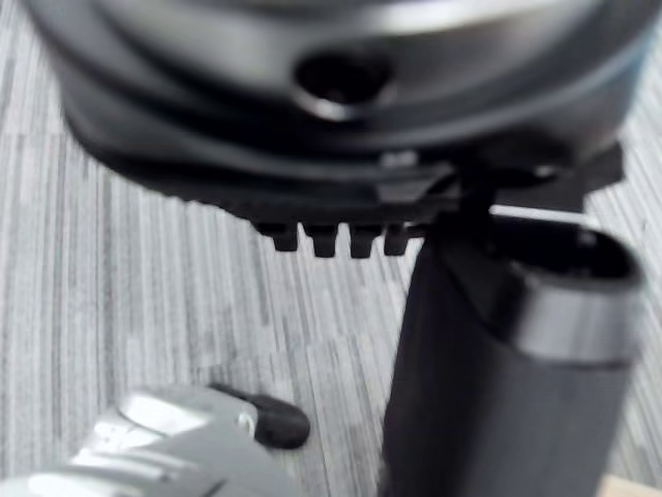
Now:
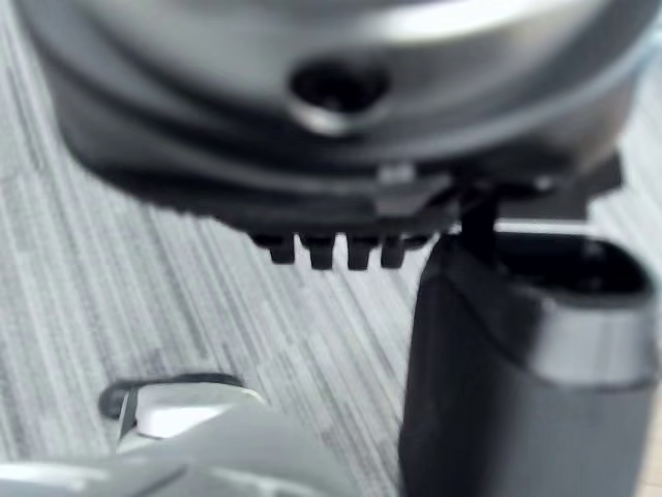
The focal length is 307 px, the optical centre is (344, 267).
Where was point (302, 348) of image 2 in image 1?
[350, 342]
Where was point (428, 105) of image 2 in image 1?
moved
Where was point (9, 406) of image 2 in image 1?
[102, 321]
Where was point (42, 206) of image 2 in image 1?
hidden
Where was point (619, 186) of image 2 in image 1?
on the gripper
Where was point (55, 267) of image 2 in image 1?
[165, 214]
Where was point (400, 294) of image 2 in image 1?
hidden
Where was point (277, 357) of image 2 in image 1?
[326, 344]
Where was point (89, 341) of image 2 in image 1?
[178, 283]
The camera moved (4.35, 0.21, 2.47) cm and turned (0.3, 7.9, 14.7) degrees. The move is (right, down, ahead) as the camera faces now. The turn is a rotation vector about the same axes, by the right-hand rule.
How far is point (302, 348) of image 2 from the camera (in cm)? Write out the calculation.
Same point in image 1: (350, 342)
Lens distortion: small
With the camera's turn undone = (350, 342) rotated by (-0.3, -7.9, -14.7) degrees = (327, 345)
Parallax in x = 327 − 302 = 25 px
Pixels from centre = 327 − 344 = -17 px
Depth = (focal length × move right − pixels from centre × move ahead) / parallax = (307 × 4.35 − (-17) × 2.47) / 25 = (1335.45 − (-41.99)) / 25 = 1377.44 / 25 = 55.1 cm
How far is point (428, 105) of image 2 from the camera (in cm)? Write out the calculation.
Same point in image 1: it moved, so can't triangulate
Depth by eye ≈ 4.2 cm
